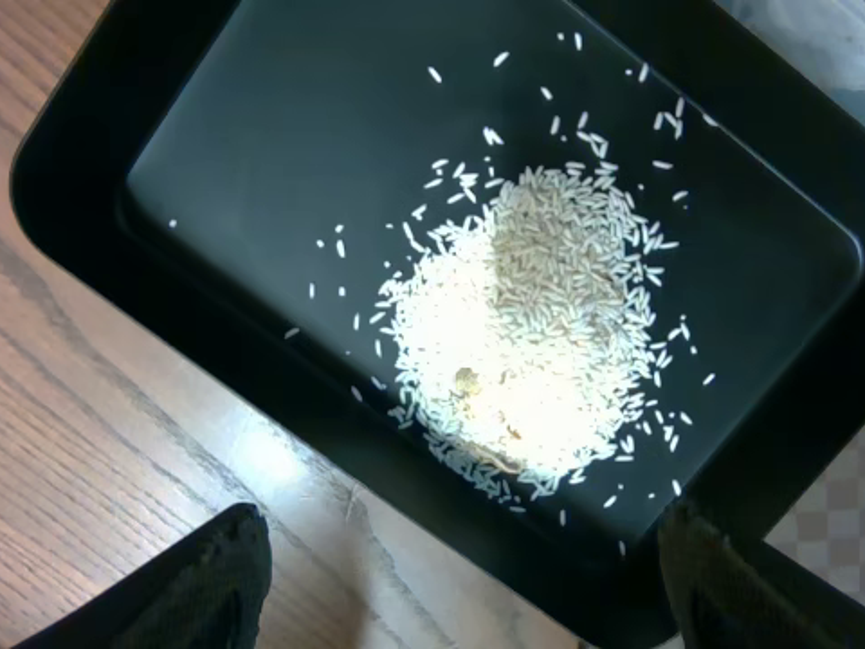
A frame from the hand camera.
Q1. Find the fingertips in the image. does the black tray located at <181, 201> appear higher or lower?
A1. higher

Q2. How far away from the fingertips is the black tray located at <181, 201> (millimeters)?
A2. 184

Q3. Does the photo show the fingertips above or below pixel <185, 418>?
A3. below

